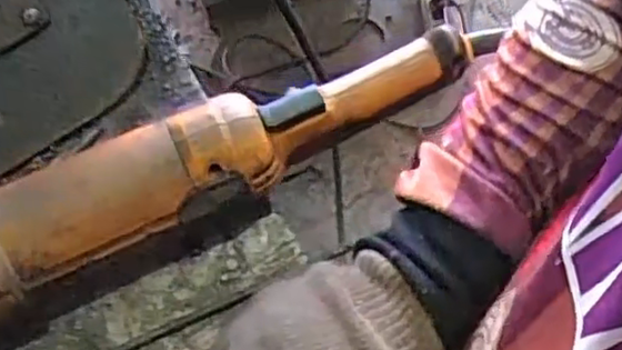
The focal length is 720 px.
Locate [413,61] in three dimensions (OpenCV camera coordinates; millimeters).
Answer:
(59, -65, 418)

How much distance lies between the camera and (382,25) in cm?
156.6

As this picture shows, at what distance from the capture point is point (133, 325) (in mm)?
413

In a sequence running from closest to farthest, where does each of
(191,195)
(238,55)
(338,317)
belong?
(338,317) < (191,195) < (238,55)

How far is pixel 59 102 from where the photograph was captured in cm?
45.8

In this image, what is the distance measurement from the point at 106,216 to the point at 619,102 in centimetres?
26.1

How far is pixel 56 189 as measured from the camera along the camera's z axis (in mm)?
366

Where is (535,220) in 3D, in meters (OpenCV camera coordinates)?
(0.114, 0.023, 0.366)

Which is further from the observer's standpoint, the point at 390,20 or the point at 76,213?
the point at 390,20

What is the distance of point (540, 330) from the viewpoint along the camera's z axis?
28.1 cm

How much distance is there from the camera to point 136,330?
1.352 ft

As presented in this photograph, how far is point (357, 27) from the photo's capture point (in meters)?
1.567

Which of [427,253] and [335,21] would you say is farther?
[335,21]

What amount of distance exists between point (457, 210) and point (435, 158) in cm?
3.7

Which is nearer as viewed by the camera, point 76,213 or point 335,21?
point 76,213

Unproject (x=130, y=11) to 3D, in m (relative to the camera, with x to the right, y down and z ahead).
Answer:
(-0.118, -0.106, 0.473)

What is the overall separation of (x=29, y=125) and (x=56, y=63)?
0.042m

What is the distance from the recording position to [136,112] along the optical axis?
47.0 cm

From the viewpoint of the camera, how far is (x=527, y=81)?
36.0 centimetres

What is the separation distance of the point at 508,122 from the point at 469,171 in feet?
0.102

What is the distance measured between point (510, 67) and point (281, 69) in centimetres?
119.4

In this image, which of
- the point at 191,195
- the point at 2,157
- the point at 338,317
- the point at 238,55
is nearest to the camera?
the point at 338,317

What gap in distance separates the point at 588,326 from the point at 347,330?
119 mm
